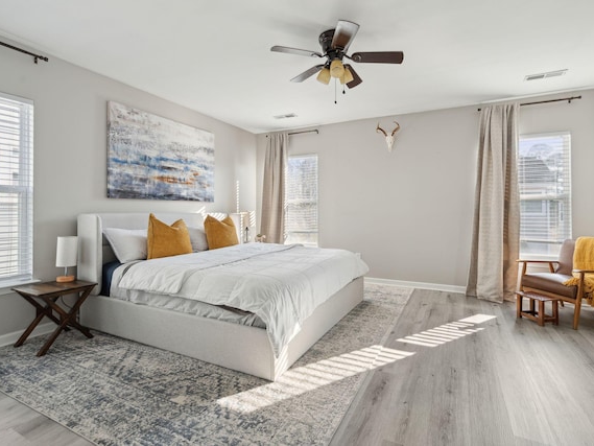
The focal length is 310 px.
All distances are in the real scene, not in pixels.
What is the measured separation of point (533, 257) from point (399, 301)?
6.38ft

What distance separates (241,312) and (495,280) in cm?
356

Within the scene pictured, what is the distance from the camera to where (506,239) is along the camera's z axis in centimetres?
411

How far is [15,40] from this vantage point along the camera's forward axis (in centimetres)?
286

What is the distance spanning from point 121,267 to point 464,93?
178 inches

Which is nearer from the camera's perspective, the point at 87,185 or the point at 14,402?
the point at 14,402

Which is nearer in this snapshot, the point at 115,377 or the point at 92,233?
the point at 115,377

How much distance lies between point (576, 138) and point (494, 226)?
147 cm

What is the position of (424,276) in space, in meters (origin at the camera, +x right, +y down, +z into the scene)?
(1.99, 0.83, 4.75)

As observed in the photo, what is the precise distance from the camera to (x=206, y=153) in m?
4.93

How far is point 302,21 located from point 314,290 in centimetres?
223

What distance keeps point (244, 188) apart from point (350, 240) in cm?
221

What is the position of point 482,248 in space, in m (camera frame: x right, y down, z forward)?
(2.57, 0.35, 4.18)

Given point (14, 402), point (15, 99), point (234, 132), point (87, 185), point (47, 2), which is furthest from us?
point (234, 132)

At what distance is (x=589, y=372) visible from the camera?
2.22 m

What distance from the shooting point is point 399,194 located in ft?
16.1

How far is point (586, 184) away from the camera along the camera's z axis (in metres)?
3.80

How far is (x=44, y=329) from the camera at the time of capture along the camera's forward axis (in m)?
3.11

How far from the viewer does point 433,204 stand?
468 cm

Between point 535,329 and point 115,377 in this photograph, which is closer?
point 115,377

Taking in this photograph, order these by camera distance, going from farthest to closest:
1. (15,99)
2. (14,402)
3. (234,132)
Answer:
(234,132) > (15,99) > (14,402)

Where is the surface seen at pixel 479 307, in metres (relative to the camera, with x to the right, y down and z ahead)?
(2.30, 1.06, 3.81)

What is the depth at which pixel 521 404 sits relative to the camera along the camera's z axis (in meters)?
1.86
